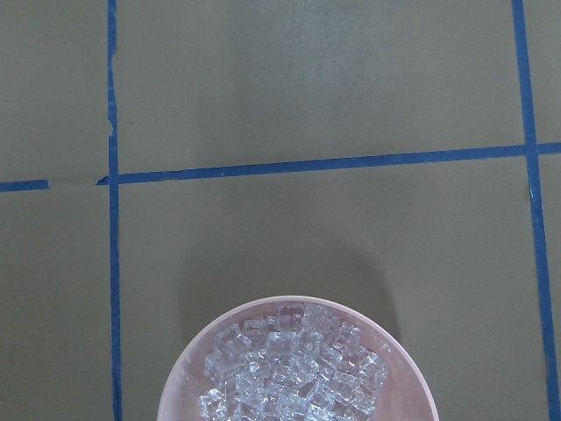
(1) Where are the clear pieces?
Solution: In the pink bowl
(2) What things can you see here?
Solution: A pink bowl, clear chunks, blue lines and a grayish surface
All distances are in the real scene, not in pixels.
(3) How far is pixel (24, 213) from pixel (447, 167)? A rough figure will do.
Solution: 43 cm.
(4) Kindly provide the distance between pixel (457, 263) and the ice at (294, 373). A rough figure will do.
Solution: 18 cm.
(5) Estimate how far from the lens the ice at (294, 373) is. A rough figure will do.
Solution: 34 cm.
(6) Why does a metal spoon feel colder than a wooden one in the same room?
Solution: Metal conducts heat away from your hand faster than wood does.
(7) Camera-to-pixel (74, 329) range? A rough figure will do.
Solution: 41 cm.
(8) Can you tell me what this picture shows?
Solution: It shows a pink bowl full of small clear pieces, seen from above on a grayish surface marked with blue lines.
